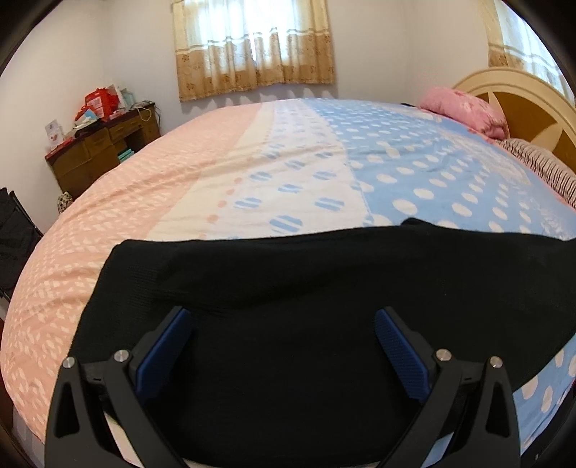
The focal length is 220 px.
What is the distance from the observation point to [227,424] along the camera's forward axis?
8.0 centimetres

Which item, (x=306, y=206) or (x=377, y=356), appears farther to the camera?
(x=306, y=206)

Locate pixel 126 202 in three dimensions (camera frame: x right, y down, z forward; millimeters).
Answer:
(-230, -64, 265)

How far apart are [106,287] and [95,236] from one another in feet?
0.469

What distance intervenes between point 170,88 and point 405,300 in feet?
8.641

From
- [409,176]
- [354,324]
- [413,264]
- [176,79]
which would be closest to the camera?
[354,324]

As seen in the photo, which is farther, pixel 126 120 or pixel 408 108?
pixel 126 120

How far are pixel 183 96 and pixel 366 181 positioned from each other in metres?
2.348

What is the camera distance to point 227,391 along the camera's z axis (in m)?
0.093

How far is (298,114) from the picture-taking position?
67.6cm

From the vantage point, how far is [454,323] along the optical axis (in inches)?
4.13

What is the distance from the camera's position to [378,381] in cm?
9.1

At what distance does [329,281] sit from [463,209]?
23.2cm

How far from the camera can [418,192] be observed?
0.244m

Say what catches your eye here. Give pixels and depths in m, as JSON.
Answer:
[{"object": "black pants", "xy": [288, 306], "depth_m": 0.127}]

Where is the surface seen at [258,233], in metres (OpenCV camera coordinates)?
(-0.021, -0.011, 0.200)

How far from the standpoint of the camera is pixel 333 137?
0.423 m

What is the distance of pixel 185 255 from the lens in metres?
0.138
